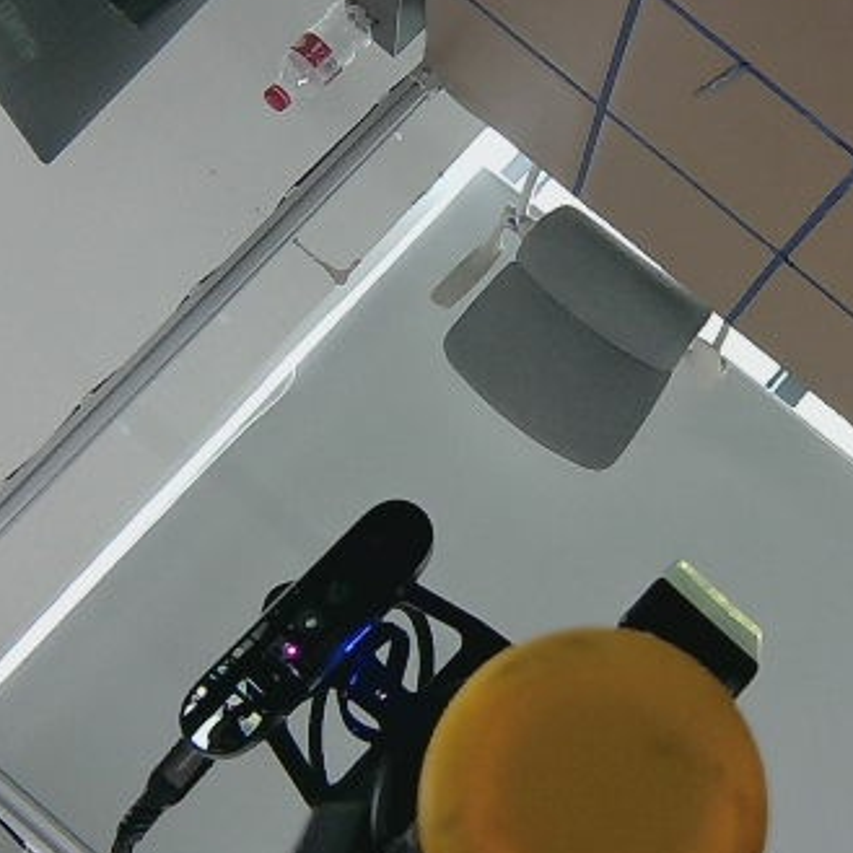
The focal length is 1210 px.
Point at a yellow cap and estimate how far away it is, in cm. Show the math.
Location: (592, 802)
Endpoints: (418, 814), (766, 814)
Apparent size = 766 − 418 = 348 px
True size ≈ 4.3 cm
Depth = focal length × true size / apparent size = 1210 × 4.3 / 348 = 15.0 cm
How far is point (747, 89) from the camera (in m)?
1.022
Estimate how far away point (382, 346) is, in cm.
255.1
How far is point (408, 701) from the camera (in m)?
0.338
